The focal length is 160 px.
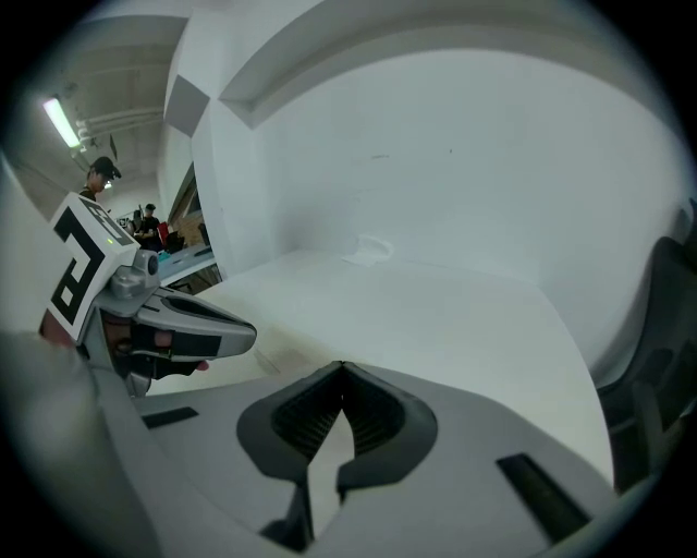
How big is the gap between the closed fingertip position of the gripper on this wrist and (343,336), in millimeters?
136

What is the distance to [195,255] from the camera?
931mm

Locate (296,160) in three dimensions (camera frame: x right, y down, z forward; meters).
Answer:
(-0.182, -0.422, 0.500)

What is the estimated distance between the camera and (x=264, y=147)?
0.55 m

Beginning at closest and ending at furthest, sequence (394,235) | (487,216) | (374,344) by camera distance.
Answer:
(374,344)
(487,216)
(394,235)

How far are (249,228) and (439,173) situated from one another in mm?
760

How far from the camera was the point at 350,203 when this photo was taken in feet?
1.55

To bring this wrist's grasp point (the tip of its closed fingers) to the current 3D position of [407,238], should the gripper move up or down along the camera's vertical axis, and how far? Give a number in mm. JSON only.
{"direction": "up", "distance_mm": 164}

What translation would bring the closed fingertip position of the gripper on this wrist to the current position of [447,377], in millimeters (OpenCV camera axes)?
(124, 64, 53)

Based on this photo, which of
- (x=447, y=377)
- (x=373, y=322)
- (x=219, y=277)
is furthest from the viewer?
(x=219, y=277)

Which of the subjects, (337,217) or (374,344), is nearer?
(374,344)

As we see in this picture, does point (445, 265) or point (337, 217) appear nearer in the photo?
point (445, 265)

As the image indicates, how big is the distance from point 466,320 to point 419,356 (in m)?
0.12

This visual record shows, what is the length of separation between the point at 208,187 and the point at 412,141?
2.810 ft

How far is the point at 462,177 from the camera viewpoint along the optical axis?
296 mm

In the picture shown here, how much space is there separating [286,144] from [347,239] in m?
0.43

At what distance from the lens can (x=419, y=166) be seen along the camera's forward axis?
0.33m

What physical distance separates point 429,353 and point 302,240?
0.60 metres

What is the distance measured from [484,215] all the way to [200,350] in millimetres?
522

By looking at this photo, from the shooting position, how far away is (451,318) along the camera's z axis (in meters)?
0.24

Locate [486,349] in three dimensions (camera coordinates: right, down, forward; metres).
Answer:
(0.193, 0.098, 0.179)

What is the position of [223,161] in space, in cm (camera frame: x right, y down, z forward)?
(-51.7, -48.9, 50.2)

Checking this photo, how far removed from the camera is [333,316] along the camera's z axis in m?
0.28

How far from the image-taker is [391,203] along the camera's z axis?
0.41m

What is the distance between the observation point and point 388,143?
0.34 metres

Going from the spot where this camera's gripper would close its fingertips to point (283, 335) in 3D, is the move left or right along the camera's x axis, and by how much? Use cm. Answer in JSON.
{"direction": "left", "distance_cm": 9.6}
